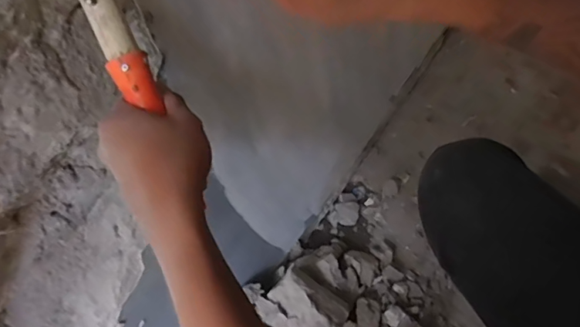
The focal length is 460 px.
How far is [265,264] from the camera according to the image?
819 millimetres

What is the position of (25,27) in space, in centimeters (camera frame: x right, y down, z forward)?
(-19.2, -10.0, 36.8)

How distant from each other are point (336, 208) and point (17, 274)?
0.592 meters

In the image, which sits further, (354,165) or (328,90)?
(354,165)

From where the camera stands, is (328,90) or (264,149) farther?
(328,90)

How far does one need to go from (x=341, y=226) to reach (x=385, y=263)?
0.128 meters

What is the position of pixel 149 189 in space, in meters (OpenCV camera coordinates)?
(-0.092, 0.017, 0.318)

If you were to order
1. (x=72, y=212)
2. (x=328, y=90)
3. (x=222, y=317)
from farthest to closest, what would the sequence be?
(x=328, y=90) → (x=72, y=212) → (x=222, y=317)

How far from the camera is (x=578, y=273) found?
1.422 feet

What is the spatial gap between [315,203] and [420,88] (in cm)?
39.0

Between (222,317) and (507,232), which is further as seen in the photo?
(507,232)

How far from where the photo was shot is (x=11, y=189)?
406mm

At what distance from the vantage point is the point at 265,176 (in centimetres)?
69.1

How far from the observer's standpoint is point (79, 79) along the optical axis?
1.371 ft

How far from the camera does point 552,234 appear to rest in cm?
44.6

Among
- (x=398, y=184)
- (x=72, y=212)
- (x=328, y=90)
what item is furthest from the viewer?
(x=398, y=184)

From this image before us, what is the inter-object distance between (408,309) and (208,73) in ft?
1.836

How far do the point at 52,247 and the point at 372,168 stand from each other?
0.674m

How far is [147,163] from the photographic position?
0.325 metres

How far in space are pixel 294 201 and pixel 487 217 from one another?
0.408 m

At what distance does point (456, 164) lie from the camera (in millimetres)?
467

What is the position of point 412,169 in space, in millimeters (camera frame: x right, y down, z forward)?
(275, 13, 998)

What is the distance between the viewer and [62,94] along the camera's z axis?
1.330ft
